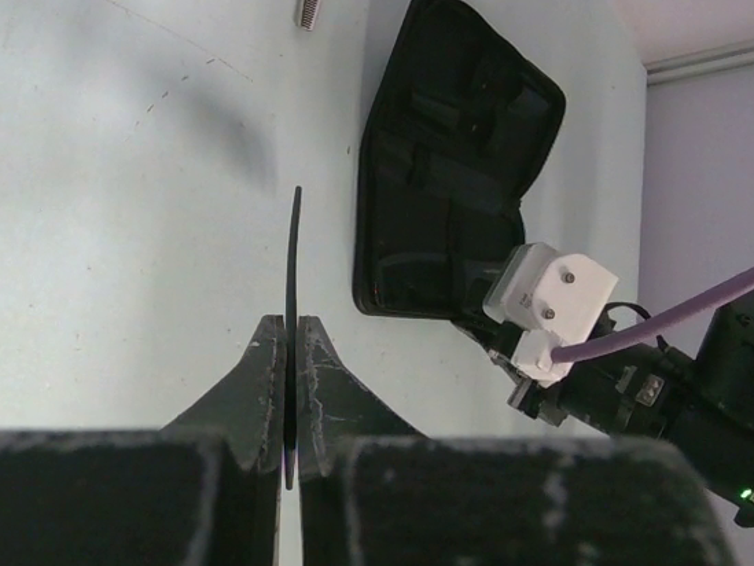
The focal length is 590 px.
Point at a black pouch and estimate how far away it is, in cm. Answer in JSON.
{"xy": [469, 105], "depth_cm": 42.8}
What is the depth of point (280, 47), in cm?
33.3
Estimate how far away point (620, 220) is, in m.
0.77
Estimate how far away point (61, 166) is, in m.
0.24
